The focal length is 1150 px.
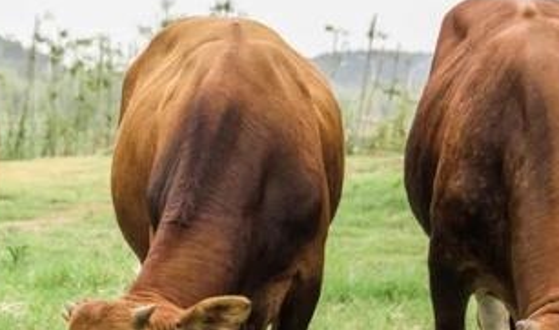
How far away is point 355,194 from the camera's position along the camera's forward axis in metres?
16.8

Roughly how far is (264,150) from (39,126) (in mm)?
23867

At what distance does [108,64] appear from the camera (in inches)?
1135

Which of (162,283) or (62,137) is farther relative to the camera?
(62,137)

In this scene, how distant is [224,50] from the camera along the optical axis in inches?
202

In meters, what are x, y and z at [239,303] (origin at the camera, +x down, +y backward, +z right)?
(0.45, -3.75, -0.13)

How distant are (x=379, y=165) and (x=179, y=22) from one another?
16.0 m

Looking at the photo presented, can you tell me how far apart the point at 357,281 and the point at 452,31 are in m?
3.28

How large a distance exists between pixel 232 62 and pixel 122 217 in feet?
4.36

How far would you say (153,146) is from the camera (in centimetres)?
545

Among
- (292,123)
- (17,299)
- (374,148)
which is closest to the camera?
(292,123)

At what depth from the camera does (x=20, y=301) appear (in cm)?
835

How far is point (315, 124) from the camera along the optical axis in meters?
5.26

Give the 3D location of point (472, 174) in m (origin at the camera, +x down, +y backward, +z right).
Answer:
(0.04, -5.00, 0.83)

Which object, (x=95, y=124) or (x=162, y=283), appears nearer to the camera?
(x=162, y=283)

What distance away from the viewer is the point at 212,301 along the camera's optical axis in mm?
3734

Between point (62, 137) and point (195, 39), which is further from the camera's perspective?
point (62, 137)

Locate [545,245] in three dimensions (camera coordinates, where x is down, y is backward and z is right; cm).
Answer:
(31, -443, 101)

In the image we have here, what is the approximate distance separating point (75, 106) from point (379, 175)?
1120cm

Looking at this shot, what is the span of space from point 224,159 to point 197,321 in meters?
0.96

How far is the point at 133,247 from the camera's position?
600 centimetres

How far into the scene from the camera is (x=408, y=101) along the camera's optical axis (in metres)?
26.6

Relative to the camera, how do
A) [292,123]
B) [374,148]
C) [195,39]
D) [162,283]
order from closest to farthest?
[162,283] → [292,123] → [195,39] → [374,148]
